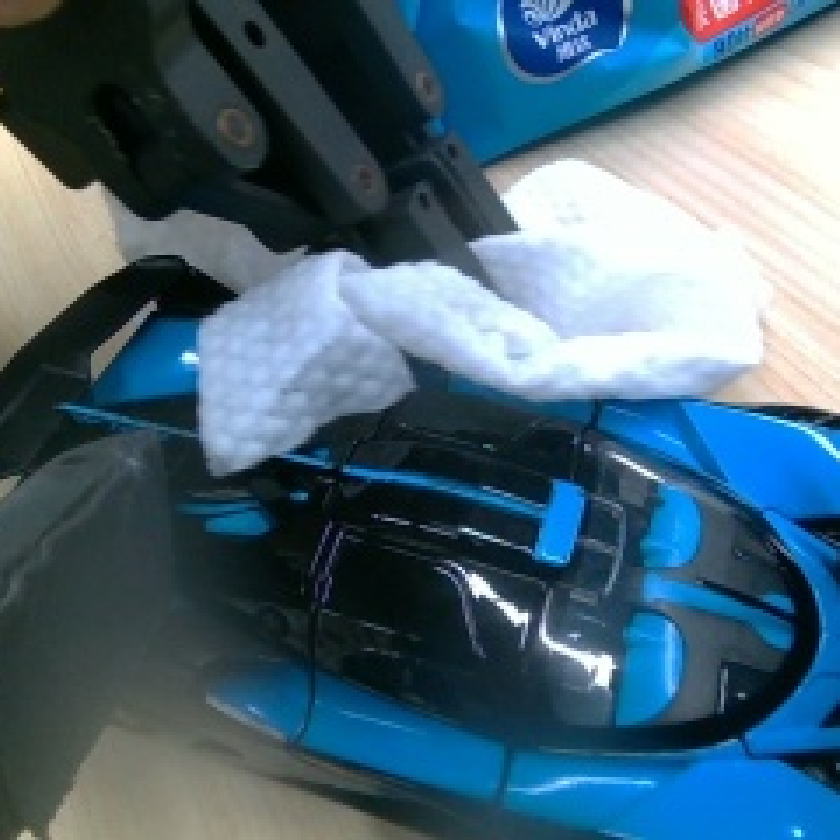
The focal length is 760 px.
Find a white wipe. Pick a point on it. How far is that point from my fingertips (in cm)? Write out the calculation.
Where the fingertips would meet: pixel (499, 477), depth: about 11.2 cm
White wipe: pixel (617, 306), depth: about 11.6 cm
Ahead = object depth - fingertip depth = 11.6 - 11.2 = 0.4 cm
Right of the fingertips: about 1.8 cm
Down from the fingertips: about -2.6 cm
Total distance = sqrt(ahead^2 + right^2 + down^2) = sqrt(0.4^2 + 1.8^2 + (-2.6)^2) = 3.2 cm
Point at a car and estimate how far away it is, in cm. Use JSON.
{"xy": [519, 631], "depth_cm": 9.1}
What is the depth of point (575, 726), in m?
0.087
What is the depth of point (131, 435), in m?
0.083
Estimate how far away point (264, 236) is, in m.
0.112
